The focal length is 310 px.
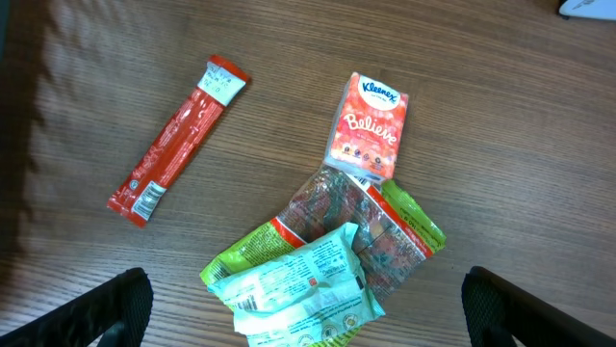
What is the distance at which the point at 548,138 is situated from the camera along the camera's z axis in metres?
0.297

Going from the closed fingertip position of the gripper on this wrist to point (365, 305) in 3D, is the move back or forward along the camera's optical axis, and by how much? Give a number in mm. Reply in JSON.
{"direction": "forward", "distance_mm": 137}

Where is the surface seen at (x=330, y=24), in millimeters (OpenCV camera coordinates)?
(18, -126, 262)

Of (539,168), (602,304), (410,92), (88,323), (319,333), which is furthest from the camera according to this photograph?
(602,304)

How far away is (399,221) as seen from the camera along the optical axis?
0.860 ft

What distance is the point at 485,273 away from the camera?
8.6 cm

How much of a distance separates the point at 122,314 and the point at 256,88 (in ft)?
0.686

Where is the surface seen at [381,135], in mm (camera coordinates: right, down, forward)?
(54, -29, 236)

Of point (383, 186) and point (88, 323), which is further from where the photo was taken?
point (383, 186)

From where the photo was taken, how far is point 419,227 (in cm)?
27.6

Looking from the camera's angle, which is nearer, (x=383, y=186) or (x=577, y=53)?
(x=383, y=186)

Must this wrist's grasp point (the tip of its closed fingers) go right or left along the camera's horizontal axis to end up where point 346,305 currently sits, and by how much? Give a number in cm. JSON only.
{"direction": "right", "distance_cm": 2.9}

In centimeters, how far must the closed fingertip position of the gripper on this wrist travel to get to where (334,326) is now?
15.2

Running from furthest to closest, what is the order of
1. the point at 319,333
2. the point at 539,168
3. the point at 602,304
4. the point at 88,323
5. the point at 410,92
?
the point at 602,304 > the point at 539,168 > the point at 410,92 > the point at 319,333 > the point at 88,323

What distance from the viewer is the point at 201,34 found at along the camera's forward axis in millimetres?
250

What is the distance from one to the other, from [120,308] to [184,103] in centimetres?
19.2

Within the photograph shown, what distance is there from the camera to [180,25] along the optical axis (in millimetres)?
248

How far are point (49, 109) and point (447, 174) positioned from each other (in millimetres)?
339

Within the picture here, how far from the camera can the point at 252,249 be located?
0.261 meters

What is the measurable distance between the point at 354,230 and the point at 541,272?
0.718 feet

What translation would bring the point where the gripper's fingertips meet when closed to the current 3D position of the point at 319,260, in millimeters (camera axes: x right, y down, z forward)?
(8, 32, 143)

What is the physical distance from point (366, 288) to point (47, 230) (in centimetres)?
26.1

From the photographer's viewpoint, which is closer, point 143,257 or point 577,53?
point 143,257

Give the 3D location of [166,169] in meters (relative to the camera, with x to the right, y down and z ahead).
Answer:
(-0.115, -0.004, 0.249)

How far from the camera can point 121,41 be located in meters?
0.244

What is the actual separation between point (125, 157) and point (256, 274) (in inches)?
5.61

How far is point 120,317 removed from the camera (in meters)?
0.081
